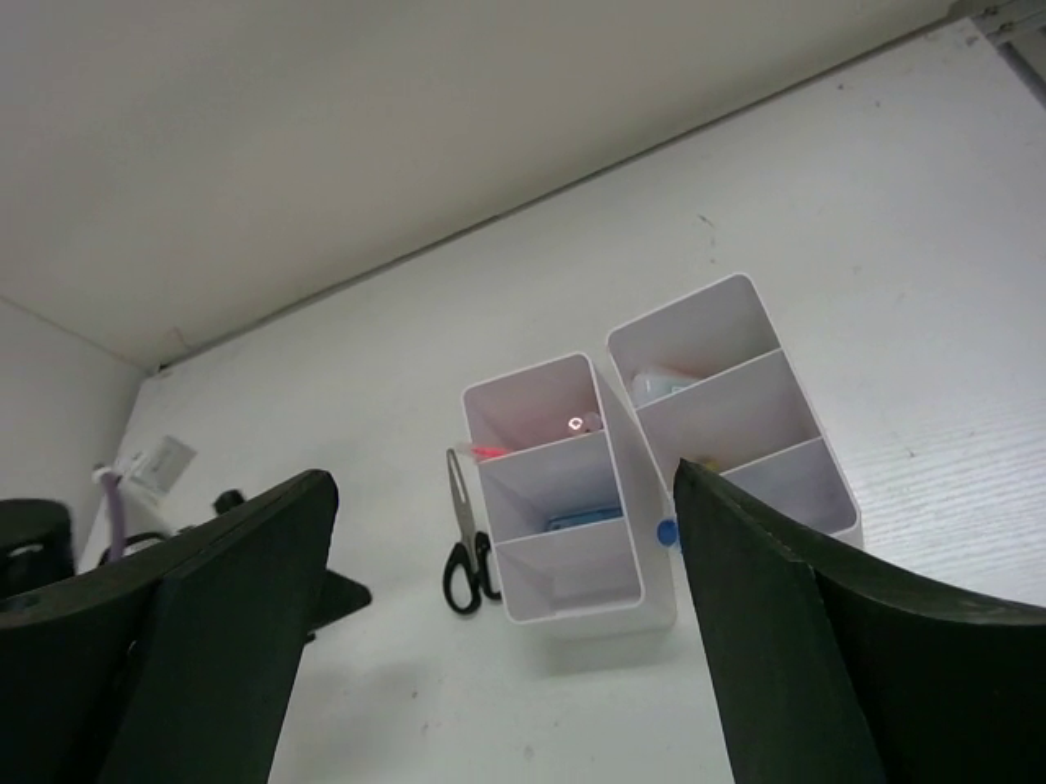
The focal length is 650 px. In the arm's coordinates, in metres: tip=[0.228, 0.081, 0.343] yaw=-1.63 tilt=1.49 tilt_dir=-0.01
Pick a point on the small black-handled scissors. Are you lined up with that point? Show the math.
Small black-handled scissors: pixel (469, 556)
Where the gripper would land if lowered straight down: (776, 700)
Offset right in the image ~ -0.216 m
Offset up in the image ~ 0.126 m
Image right, in the arm's axes = (cos(yaw), sin(yaw)) = (cos(-1.63), sin(-1.63)) = (-0.059, -0.998)
Image up, in the arm's axes = (-sin(yaw), cos(yaw)) = (0.998, -0.059)
Move = offset right * image right + offset up * image up = -0.216 * (-0.059, -0.998) + 0.126 * (0.998, -0.059) = (0.138, 0.208) m
Goal = tip + move = (0.228, 0.081) + (0.138, 0.208) = (0.366, 0.289) m
Distance to move = sqrt(0.138**2 + 0.208**2) = 0.250 m
Lined up (within 0.02 m)? 0.250 >= 0.02, so no
